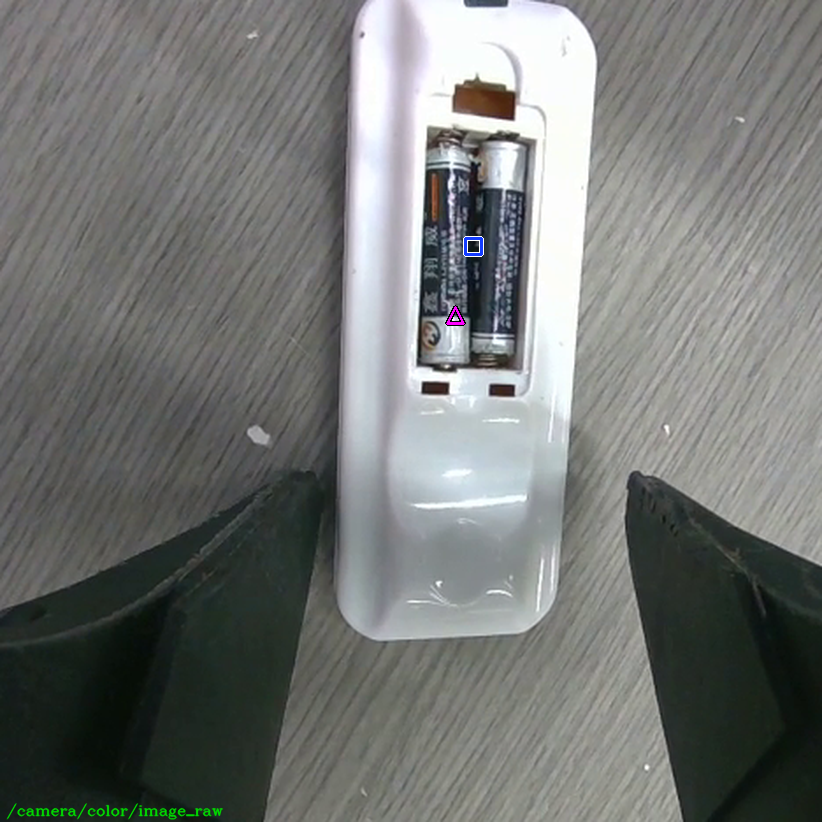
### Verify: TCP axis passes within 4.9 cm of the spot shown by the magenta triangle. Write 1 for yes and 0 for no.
1

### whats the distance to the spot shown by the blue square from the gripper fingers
about 5.1 cm

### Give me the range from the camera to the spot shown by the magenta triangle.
about 13.8 cm

